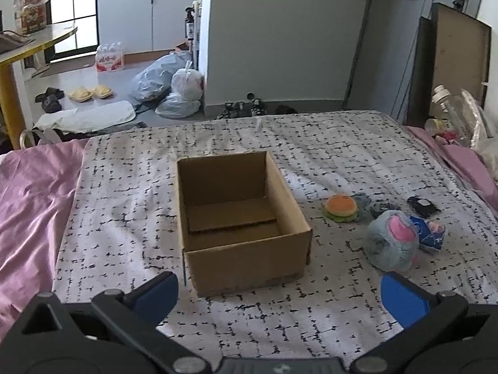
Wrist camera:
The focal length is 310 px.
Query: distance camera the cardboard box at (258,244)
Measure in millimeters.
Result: 359 millimeters
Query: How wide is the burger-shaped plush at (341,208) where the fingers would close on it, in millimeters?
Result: 63 millimeters
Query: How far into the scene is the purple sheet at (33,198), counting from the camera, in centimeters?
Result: 49.6 centimeters
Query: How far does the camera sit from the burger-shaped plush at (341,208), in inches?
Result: 21.4 inches
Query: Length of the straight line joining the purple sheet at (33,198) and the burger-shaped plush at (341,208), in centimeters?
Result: 62.5 centimeters
